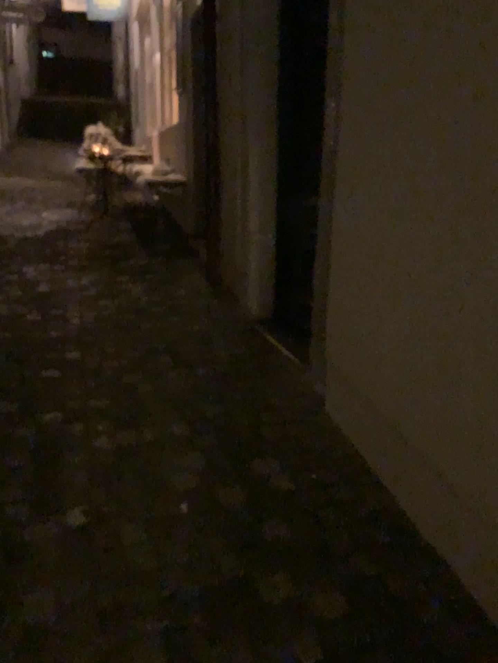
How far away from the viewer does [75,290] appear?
4.06 metres

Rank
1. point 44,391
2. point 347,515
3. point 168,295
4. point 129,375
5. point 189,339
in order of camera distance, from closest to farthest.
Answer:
point 347,515, point 44,391, point 129,375, point 189,339, point 168,295

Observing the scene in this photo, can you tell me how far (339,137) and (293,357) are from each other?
1230 mm

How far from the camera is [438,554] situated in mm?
1711

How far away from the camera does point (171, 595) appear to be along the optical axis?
5.16ft

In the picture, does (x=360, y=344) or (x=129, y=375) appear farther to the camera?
(x=129, y=375)

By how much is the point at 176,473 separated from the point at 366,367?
81cm

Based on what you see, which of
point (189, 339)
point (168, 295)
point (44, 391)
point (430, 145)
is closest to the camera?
point (430, 145)

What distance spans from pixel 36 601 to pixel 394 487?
119cm

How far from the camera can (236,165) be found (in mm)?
3766

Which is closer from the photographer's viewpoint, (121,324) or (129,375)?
(129,375)

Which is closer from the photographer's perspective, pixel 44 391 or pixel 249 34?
pixel 44 391

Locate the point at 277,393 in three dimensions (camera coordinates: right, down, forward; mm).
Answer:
(141, 332, 2676)

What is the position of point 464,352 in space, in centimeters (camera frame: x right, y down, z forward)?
(59, 8, 154)

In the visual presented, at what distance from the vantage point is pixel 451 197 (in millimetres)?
1549

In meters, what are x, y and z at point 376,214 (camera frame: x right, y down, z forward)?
(0.45, -0.38, 1.97)

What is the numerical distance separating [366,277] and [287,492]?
32.7 inches

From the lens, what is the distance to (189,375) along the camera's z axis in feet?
9.35

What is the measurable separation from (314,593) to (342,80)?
5.93ft

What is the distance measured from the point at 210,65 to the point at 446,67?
2.98 m

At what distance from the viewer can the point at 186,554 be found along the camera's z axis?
171 cm

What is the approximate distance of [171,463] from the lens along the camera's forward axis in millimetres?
2148

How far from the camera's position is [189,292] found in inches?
161
